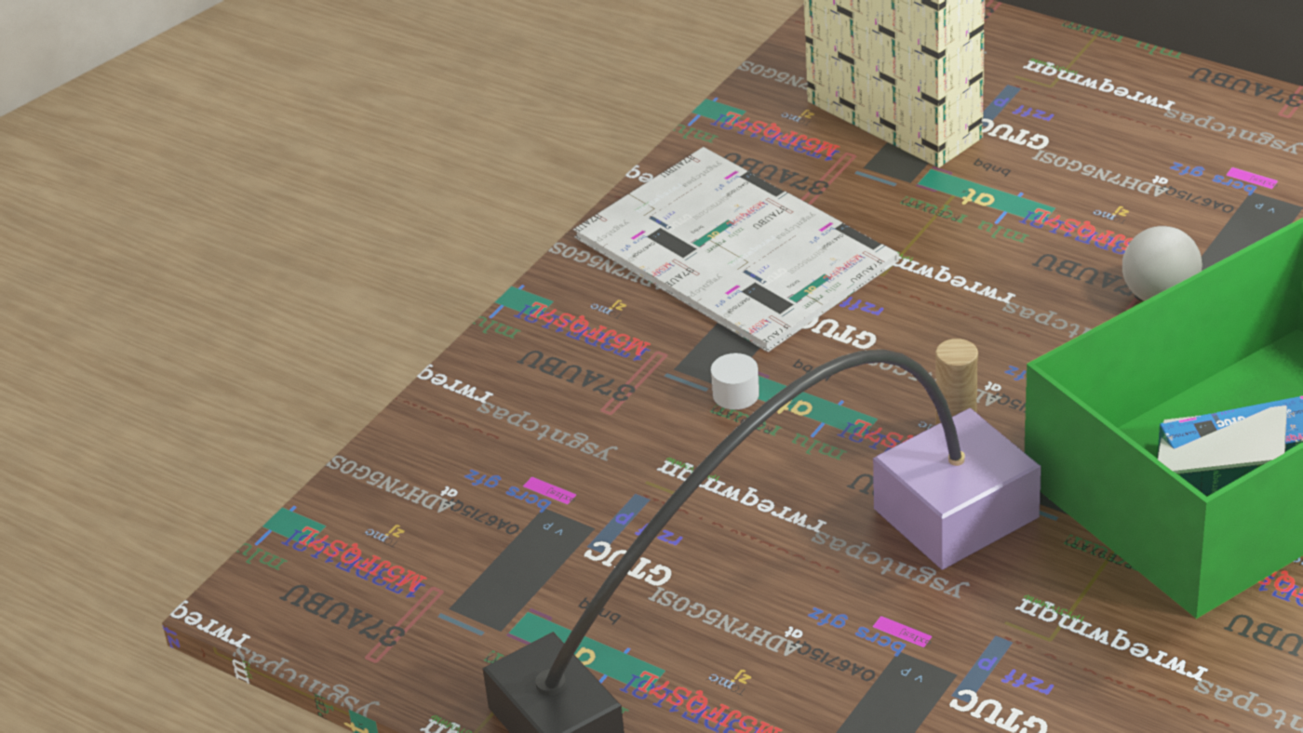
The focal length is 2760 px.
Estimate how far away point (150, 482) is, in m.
3.627
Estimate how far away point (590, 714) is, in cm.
198.3
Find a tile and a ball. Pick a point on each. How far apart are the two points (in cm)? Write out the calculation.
Tile: at (1230, 445), depth ~ 214.3 cm
Ball: at (1159, 260), depth ~ 231.9 cm
Difference in the image plane ~ 15.1 cm
Depth difference = 231.9 - 214.3 = 17.6 cm
Distance = sqrt(difference in the image plane**2 + depth difference**2) = sqrt(15.1**2 + 17.6**2) = 23.2 cm
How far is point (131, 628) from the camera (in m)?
3.422
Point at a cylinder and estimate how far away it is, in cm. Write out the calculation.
Position in the image: (958, 375)
Opposite edges: (956, 339), (956, 414)
Size in pixels = 414 - 339 = 75 px
True size ~ 6.2 cm
Depth = focal length * true size / size in pixels = 2760 * 6.2 / 75 = 228.2 cm
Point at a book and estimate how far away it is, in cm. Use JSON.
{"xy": [736, 247], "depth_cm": 244.7}
